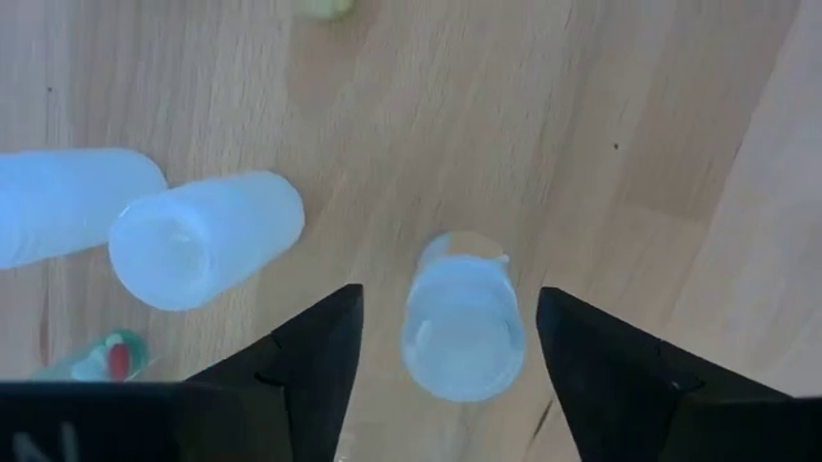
What's the lateral misalignment of the upright white bottle at (463,326) relative to the jaws, in cm? right by 0.2 centimetres
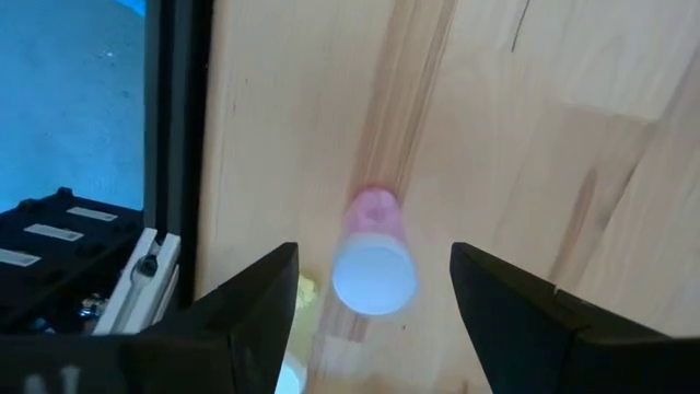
What's the lateral misalignment of the white cap at (373,254) relative to the jaws, in cm? left by 0.4 centimetres
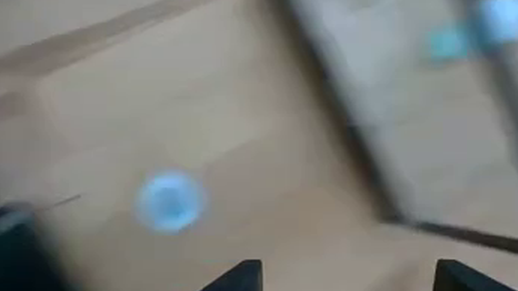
What's the lateral misalignment of the loose bottle relative to the jaws, in cm? left by 10.1 centimetres
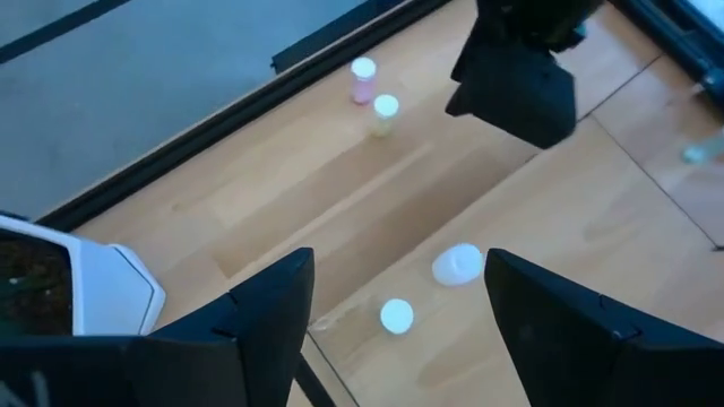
What's the lateral misalignment of the white pot at (79,284) relative to the jaws, in cm? left by 21.3 centimetres
